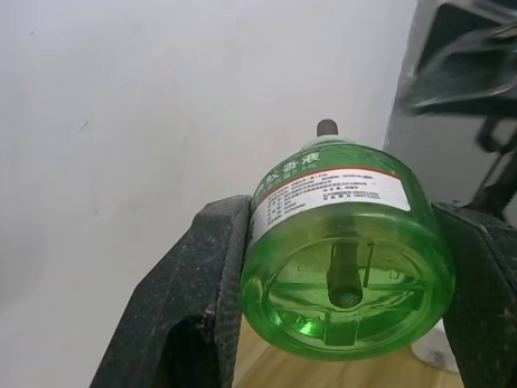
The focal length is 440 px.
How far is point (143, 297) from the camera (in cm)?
6.6
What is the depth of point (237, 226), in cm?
8.7
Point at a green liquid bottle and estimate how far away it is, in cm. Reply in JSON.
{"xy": [336, 267], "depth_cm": 8.3}
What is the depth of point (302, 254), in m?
0.081
